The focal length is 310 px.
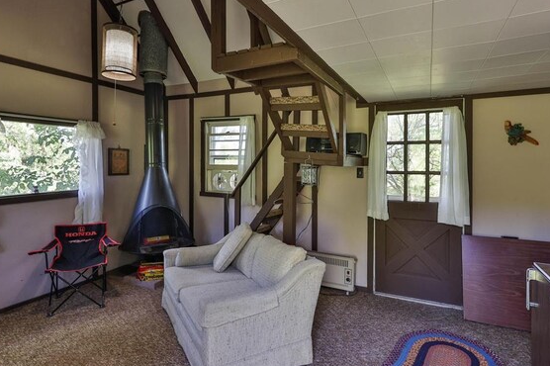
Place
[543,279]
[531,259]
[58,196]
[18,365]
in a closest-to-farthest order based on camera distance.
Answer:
1. [543,279]
2. [18,365]
3. [531,259]
4. [58,196]

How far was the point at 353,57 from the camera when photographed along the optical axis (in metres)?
2.24

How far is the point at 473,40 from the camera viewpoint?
6.15ft

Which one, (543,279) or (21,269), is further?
(21,269)

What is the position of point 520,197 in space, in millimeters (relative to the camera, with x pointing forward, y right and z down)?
(3188, 2479, 143)

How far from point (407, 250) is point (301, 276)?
188 cm

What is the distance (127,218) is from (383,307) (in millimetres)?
3538

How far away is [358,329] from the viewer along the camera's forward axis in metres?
2.91

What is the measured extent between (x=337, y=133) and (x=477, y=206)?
1698mm

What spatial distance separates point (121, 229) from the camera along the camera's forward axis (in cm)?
437

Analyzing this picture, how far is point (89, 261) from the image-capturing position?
131 inches

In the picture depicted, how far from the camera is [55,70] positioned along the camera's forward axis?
3.50 meters

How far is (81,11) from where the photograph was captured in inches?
147

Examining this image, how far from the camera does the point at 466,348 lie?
2.60m

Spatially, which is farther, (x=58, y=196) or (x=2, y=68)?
(x=58, y=196)

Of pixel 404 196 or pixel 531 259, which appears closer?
pixel 531 259

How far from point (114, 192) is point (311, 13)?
146 inches

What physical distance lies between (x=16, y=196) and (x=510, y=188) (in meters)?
5.09

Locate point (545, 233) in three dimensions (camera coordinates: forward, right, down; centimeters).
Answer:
(312, 266, 50)

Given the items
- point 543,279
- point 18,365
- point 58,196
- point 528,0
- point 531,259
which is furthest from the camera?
point 58,196

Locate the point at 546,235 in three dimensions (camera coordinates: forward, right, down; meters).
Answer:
(3.11, 2.66, 0.52)

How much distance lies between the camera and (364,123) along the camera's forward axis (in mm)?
3714

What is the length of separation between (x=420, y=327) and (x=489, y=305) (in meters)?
0.72
